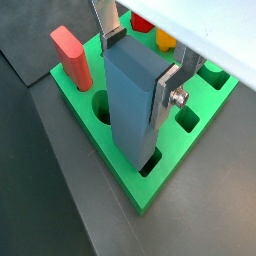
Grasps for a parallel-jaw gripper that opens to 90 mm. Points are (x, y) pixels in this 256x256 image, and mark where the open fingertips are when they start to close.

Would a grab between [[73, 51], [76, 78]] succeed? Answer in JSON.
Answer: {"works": false, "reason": "too_narrow"}

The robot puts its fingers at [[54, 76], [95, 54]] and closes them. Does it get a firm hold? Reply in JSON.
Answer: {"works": true}

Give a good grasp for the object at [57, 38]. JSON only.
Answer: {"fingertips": [[61, 74], [85, 53]]}

